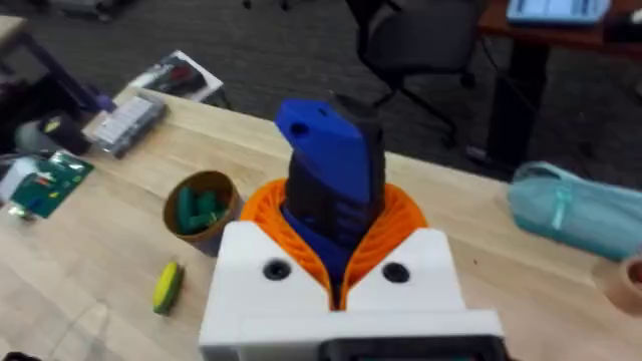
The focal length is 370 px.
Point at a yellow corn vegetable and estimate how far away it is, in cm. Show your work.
Pixel: (169, 286)
Edge pixels: (155, 283), (178, 291)
Size in the image = sqrt((178 - 155)^2 + (291 - 283)^2) = 24 px
True size: about 4.2 cm
Depth = focal length * true size / size in the image = 370 * 4.2 / 24 = 64.8 cm
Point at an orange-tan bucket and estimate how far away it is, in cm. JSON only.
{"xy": [204, 209], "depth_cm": 70.6}
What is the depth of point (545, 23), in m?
1.013
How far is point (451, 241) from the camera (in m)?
0.626
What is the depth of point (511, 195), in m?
0.586
